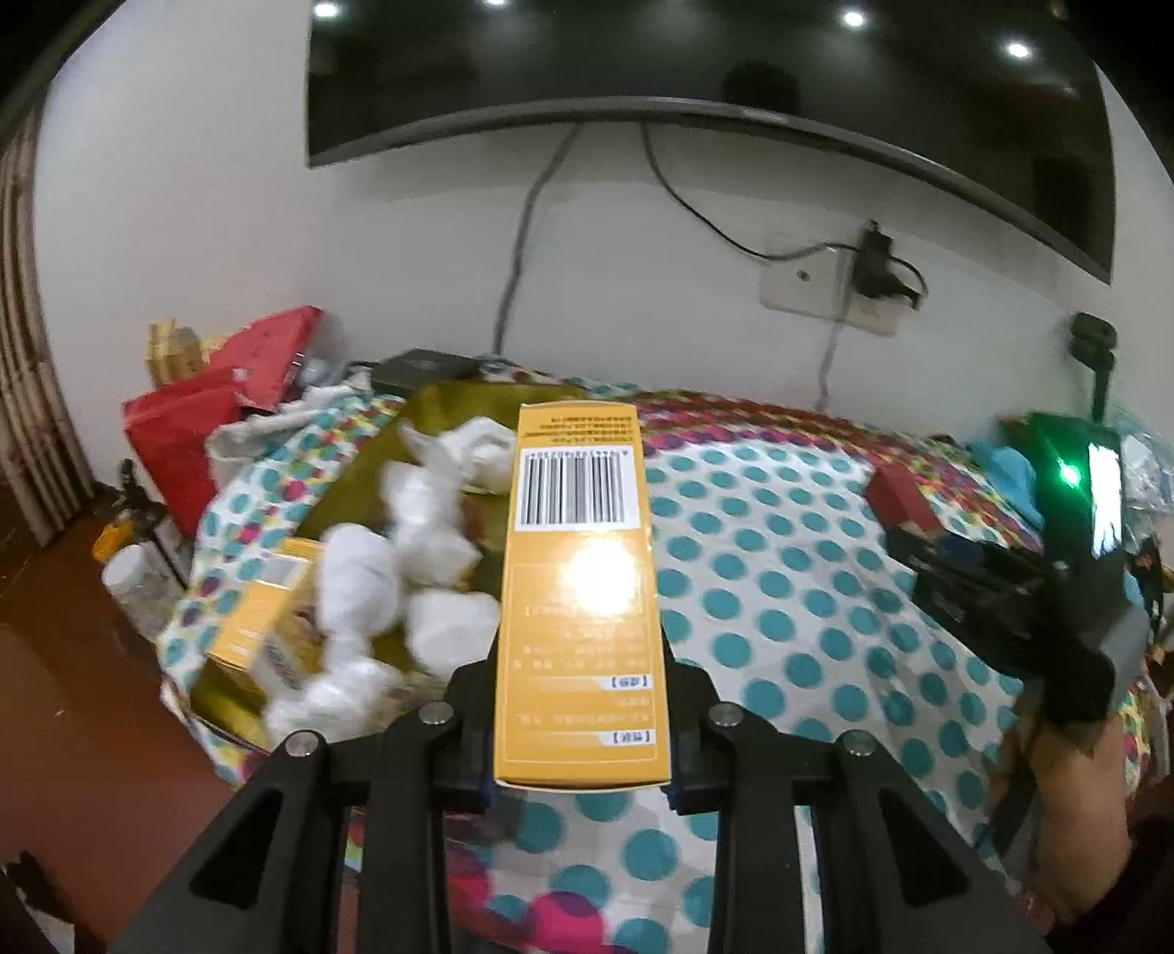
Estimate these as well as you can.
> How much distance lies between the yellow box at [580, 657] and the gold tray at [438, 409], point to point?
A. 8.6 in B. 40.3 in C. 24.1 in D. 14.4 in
D. 14.4 in
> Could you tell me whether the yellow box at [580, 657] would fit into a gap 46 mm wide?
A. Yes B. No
A. Yes
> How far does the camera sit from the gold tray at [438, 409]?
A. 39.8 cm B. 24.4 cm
A. 39.8 cm
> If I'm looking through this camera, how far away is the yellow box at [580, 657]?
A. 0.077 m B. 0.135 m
A. 0.077 m
